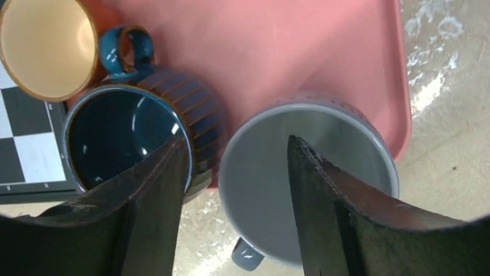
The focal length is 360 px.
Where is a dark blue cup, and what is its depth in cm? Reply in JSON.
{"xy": [140, 127], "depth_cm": 24.3}
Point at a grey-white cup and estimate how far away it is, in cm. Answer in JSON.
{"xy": [253, 175], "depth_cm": 16.2}
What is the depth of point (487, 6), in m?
0.189
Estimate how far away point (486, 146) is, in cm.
20.1
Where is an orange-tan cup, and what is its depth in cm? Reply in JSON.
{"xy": [52, 23], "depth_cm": 19.0}
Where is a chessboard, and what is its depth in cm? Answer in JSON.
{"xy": [1, 151], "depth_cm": 26.1}
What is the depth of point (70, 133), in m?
0.193
